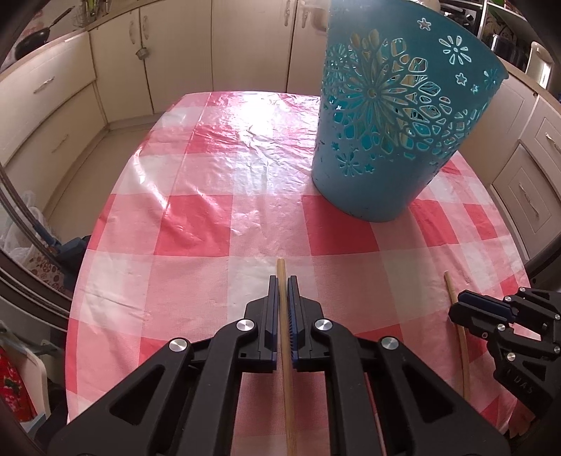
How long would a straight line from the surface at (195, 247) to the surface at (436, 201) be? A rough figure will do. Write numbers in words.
Twenty-five centimetres
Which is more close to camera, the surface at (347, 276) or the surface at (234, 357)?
The surface at (234, 357)
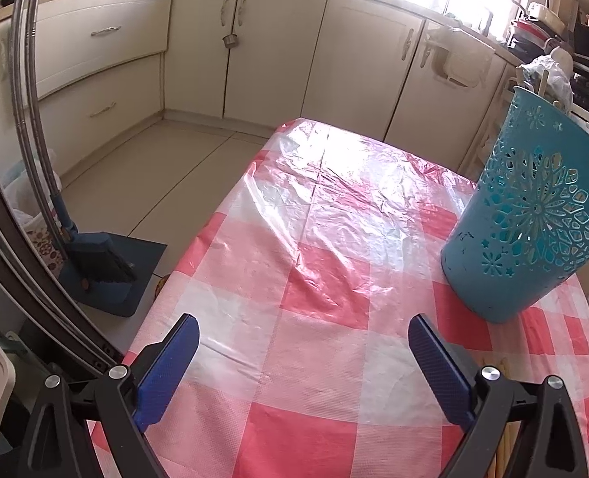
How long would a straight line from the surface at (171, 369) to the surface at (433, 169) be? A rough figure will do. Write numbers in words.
Thirty-eight centimetres
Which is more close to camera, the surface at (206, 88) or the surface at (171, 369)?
The surface at (171, 369)
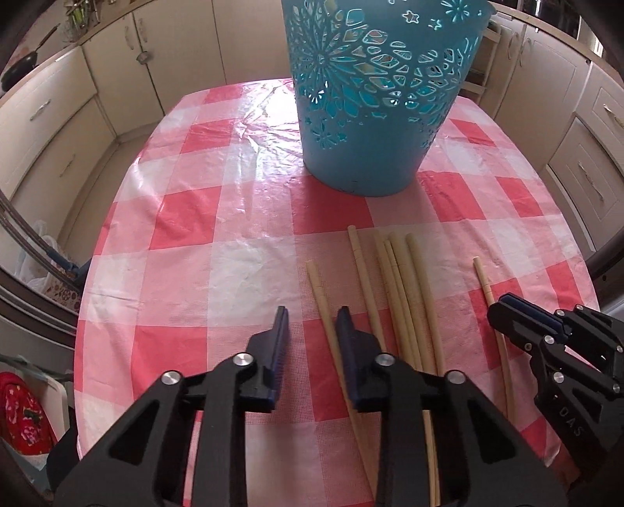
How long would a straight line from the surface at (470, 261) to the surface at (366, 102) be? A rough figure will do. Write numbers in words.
Thirteen centimetres
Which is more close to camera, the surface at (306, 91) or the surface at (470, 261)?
The surface at (306, 91)
